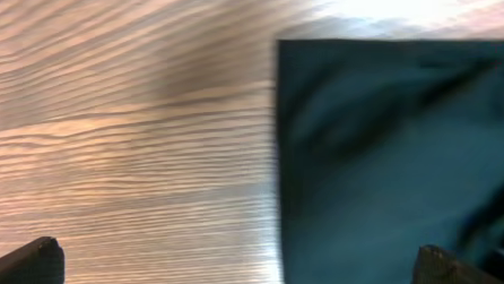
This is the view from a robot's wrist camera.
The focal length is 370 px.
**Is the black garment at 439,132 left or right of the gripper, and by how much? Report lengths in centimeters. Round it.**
Right 11 cm.

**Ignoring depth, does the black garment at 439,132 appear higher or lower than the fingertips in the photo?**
Higher.

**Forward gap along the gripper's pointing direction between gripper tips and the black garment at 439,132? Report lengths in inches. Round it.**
About 4 in.

